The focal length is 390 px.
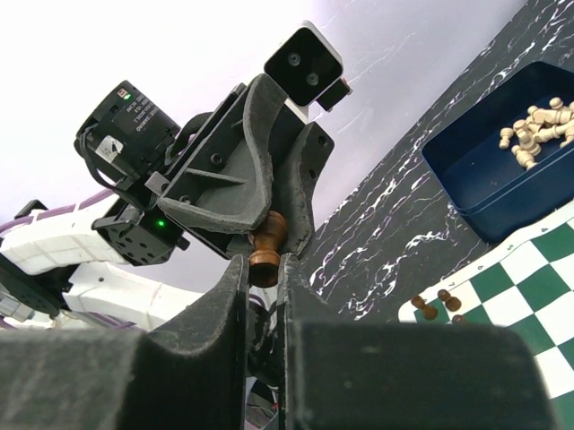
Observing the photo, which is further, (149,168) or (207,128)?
(149,168)

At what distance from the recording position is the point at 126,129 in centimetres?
26.6

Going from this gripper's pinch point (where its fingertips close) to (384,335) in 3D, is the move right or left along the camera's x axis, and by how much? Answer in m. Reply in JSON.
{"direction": "right", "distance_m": 0.016}

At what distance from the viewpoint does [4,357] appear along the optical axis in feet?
0.10

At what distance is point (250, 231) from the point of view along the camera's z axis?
0.15 metres

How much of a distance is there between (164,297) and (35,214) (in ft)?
0.59

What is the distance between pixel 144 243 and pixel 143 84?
17.43 inches

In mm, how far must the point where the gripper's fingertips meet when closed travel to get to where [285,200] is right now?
49

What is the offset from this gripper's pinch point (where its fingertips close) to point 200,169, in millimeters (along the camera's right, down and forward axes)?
(-39, -44, 63)

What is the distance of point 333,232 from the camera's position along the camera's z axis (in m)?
0.73

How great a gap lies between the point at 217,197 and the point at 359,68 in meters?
0.64

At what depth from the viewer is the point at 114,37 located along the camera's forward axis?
644 millimetres

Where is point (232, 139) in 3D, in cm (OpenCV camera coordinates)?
(-3.1, -4.3, 22.1)

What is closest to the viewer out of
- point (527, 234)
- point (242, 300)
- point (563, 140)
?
point (242, 300)

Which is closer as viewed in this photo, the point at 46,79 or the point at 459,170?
the point at 459,170

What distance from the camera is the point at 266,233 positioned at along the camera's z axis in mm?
152

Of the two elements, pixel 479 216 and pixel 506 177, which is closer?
pixel 479 216

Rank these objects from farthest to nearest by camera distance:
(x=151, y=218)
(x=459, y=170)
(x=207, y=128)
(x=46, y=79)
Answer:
(x=46, y=79)
(x=459, y=170)
(x=151, y=218)
(x=207, y=128)

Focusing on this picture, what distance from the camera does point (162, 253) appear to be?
13.21 inches

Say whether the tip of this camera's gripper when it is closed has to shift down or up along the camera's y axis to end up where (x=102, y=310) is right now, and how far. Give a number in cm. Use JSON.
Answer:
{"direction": "down", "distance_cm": 10.1}

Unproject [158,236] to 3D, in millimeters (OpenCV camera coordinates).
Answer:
(-107, 18, 322)

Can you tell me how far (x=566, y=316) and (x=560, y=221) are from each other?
10.8 cm

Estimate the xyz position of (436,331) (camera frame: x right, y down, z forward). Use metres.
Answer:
(0.013, 0.010, 0.034)

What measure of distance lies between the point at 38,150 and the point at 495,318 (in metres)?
0.73

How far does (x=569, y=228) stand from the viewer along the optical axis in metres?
0.38

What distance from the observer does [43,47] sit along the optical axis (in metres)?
0.63
